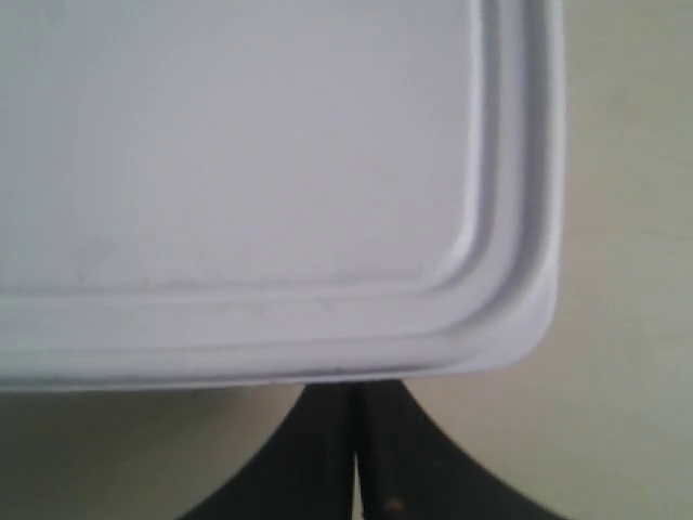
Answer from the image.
* **the point at <633, 234> farther than the point at <300, 402> by:** 6.1 centimetres.
* **the point at <436, 469> depth estimate:** 7.1 centimetres.
* **measured distance the point at <436, 469> to the point at <645, 464>:** 10.4 centimetres.
